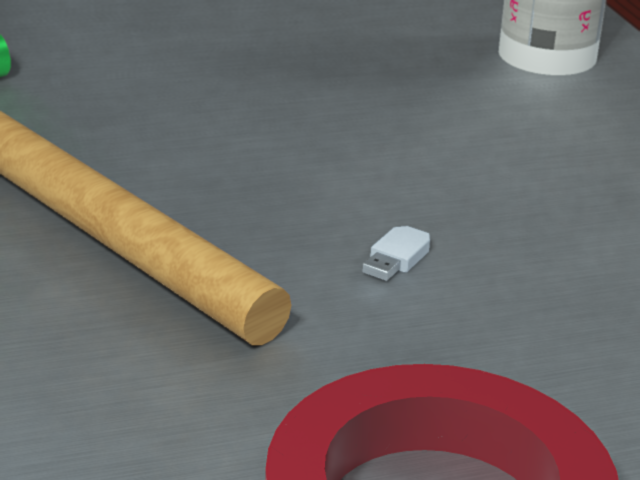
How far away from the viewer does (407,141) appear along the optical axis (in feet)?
2.257

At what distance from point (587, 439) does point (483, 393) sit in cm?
4.0

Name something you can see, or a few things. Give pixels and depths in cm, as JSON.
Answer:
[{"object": "USB stick", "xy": [397, 252], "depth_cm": 58.3}]

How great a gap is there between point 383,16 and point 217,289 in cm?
34.7

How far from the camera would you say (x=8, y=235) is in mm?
597

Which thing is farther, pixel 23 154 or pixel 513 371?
pixel 23 154

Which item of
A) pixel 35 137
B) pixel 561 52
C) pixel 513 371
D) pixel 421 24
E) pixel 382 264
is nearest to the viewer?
pixel 513 371

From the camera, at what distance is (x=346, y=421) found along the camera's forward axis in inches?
18.01

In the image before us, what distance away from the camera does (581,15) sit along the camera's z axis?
748 mm

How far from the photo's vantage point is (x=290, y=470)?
0.435 metres

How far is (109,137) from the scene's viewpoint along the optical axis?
26.76 inches

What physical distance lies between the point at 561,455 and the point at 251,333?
0.446 feet

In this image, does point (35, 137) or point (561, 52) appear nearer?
point (35, 137)

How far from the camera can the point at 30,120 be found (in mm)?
692

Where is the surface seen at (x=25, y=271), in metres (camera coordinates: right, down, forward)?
(-0.124, 0.013, 0.573)

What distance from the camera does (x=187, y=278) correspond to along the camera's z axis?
1.770 ft

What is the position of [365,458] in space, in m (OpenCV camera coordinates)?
(0.016, 0.076, 0.475)

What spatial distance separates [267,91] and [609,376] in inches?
11.16
